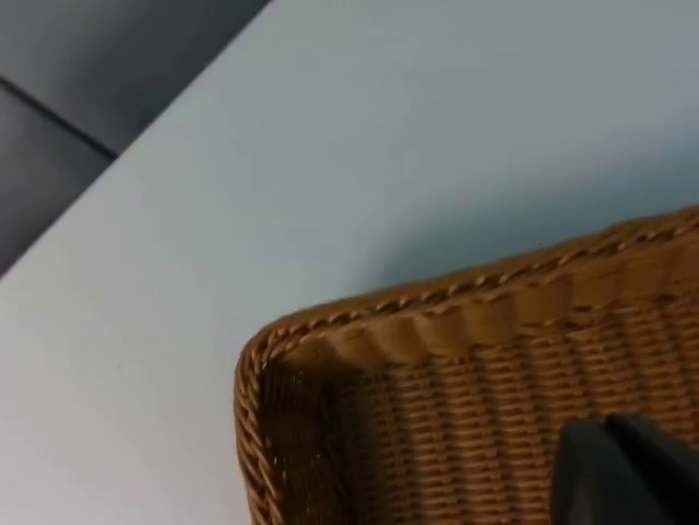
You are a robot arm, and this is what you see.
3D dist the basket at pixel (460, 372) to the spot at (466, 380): 0.5 centimetres
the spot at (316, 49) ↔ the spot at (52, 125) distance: 18.2 centimetres
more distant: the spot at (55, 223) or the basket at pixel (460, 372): the spot at (55, 223)
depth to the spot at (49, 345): 40.1 centimetres
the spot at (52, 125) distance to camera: 43.7 centimetres
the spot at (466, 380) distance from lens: 34.9 centimetres
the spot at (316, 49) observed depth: 38.9 centimetres
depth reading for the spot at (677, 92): 35.3 centimetres
